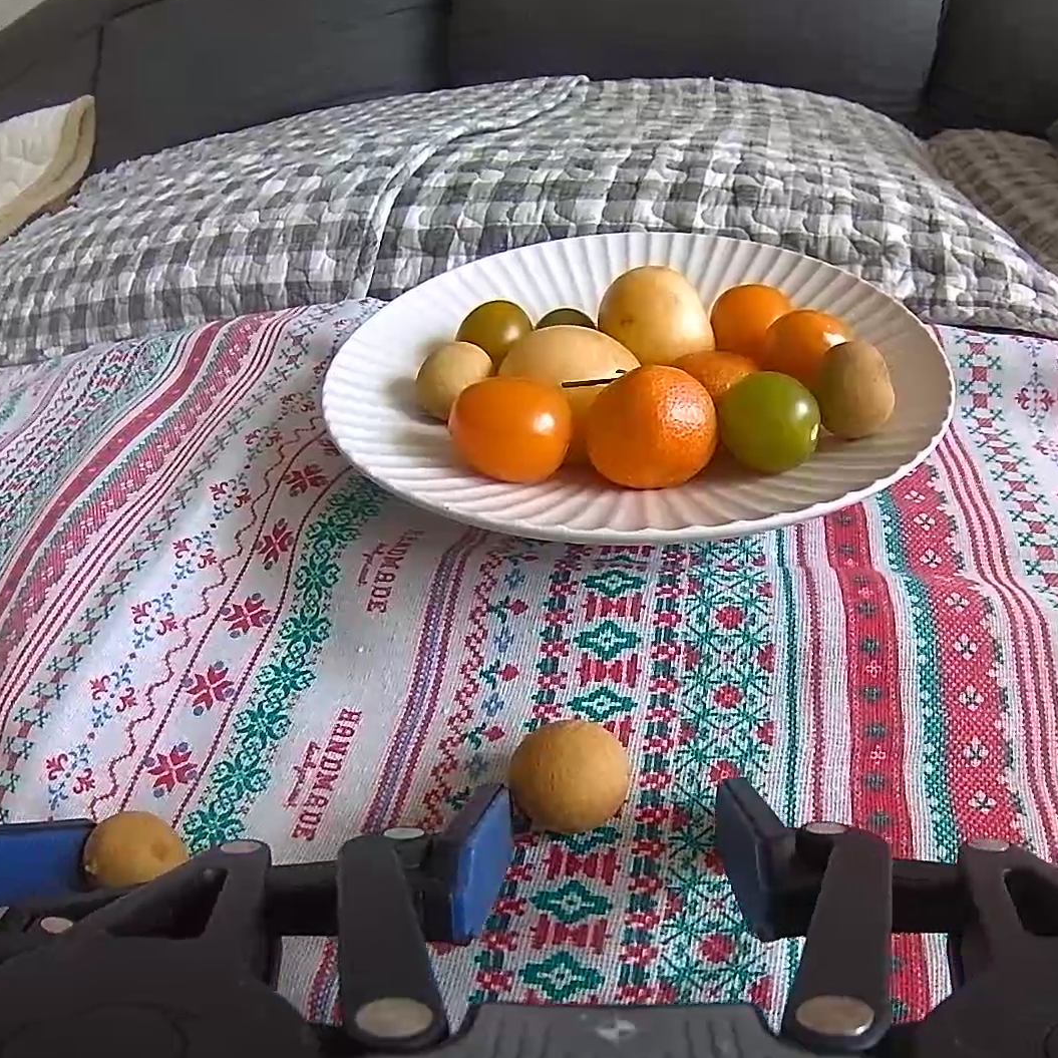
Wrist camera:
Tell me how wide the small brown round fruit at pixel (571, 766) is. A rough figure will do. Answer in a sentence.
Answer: Edge to edge, the small brown round fruit at pixel (571, 766) spans 3 cm.
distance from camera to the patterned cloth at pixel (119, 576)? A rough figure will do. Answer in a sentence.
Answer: Along the camera's viewing axis, the patterned cloth at pixel (119, 576) is 22 cm out.
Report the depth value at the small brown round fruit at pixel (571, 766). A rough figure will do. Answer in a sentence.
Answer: The z-distance from the camera to the small brown round fruit at pixel (571, 766) is 15 cm.
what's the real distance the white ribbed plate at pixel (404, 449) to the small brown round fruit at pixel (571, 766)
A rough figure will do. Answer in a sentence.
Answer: Between the white ribbed plate at pixel (404, 449) and the small brown round fruit at pixel (571, 766), the distance is 11 cm.
